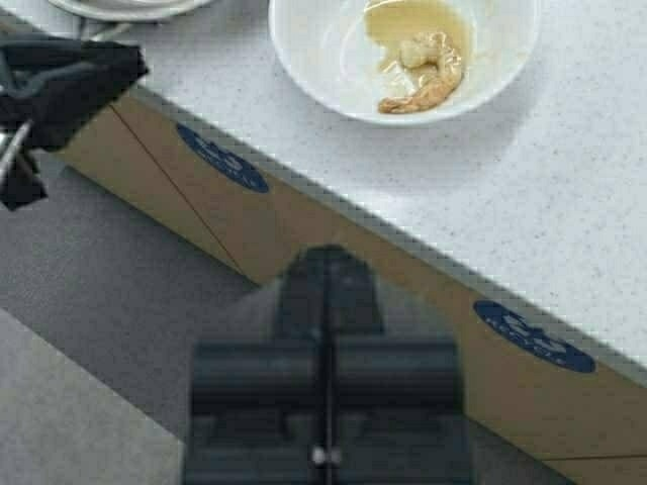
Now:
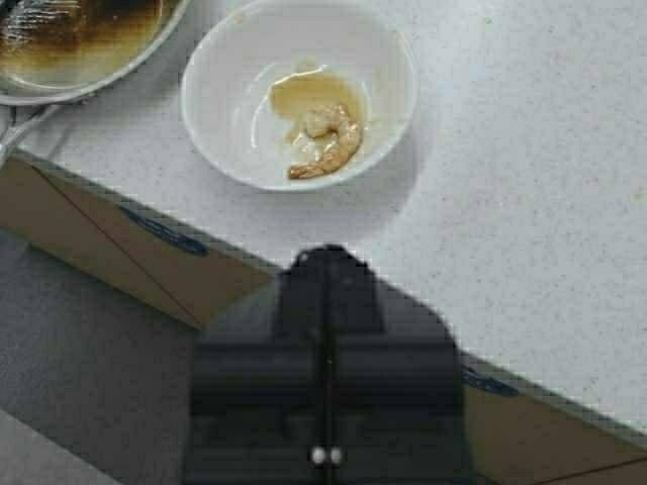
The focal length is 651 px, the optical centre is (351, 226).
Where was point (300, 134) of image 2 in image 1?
[395, 64]
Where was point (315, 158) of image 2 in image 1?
[410, 91]
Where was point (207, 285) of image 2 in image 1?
[257, 224]
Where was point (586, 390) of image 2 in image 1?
out of view
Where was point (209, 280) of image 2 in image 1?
[261, 218]
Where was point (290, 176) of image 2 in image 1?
[381, 109]
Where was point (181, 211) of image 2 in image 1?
[257, 139]
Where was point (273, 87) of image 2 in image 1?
[369, 9]
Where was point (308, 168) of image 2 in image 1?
[402, 102]
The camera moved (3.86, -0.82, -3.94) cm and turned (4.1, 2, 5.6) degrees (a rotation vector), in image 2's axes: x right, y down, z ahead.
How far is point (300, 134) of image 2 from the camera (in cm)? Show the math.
In image 1: (395, 64)
Lens distortion: small
Without the rotation = (395, 64) rotated by (-4.1, -2, -5.6) degrees = (358, 110)
Shift in x = 358 - 300 = 58 px
Pixels from centre = 358 - 351 = 7 px
Depth = (focal length * move right - pixels from centre * move ahead) / shift = (651 * 3.86 - 7 * (-3.94)) / 58 = (2512.86 - (-27.58)) / 58 = 2540.44 / 58 = 43.8 cm
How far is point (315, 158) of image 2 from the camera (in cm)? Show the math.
In image 1: (410, 91)
Lens distortion: small
Without the rotation = (410, 91) rotated by (-4.1, -2, -5.6) degrees = (376, 135)
Shift in x = 376 - 315 = 61 px
Pixels from centre = 376 - 351 = 25 px
Depth = (focal length * move right - pixels from centre * move ahead) / shift = (651 * 3.86 - 25 * (-3.94)) / 61 = (2512.86 - (-98.5)) / 61 = 2611.36 / 61 = 42.8 cm
